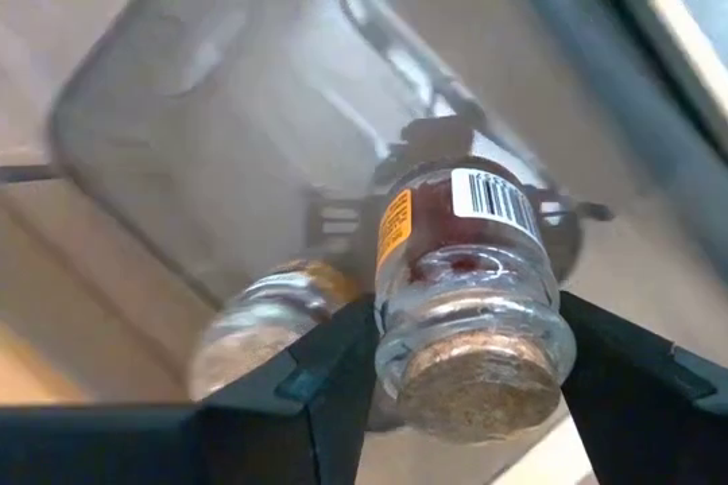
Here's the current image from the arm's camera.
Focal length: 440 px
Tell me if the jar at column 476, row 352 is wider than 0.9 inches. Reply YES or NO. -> YES
